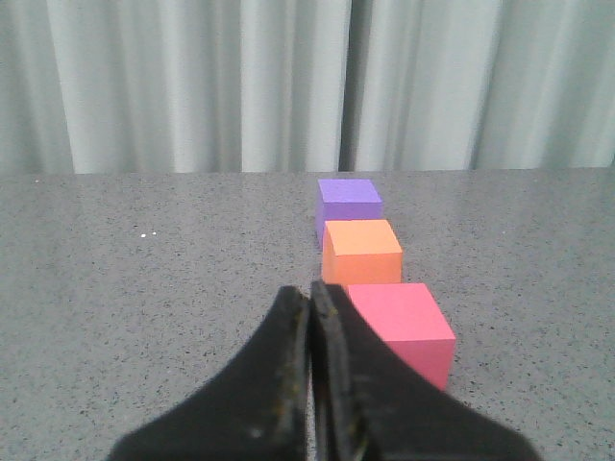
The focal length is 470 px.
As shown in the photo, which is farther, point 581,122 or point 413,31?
point 581,122

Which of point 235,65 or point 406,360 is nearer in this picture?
point 406,360

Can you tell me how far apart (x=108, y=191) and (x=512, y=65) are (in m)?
0.611

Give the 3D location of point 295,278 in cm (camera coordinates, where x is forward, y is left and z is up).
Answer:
(46.1, 1.3, -6.8)

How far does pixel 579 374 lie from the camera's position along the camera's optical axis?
363mm

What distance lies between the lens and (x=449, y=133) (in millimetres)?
731

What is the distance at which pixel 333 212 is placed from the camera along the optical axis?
1.605ft

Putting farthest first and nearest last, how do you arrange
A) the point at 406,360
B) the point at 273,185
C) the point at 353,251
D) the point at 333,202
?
the point at 273,185 → the point at 333,202 → the point at 353,251 → the point at 406,360

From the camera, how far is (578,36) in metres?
0.686

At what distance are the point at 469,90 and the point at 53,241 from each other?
0.580m

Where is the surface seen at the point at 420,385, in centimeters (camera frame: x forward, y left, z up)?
(7.4, -1.7, -2.7)

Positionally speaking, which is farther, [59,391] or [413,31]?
[413,31]

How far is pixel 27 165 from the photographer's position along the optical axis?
705mm

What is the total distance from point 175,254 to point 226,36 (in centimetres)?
32.6

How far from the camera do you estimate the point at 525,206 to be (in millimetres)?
628

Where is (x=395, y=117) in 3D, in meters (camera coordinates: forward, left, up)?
(0.727, -0.134, 0.141)

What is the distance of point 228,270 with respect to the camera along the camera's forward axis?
18.42 inches

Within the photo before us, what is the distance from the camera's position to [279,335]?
0.093 m

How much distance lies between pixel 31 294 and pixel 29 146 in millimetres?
361

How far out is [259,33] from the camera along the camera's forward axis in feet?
2.044

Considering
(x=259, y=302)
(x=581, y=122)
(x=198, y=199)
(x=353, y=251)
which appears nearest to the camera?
(x=353, y=251)

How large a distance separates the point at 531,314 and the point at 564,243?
6.19 inches

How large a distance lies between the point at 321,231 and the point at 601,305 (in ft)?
0.899
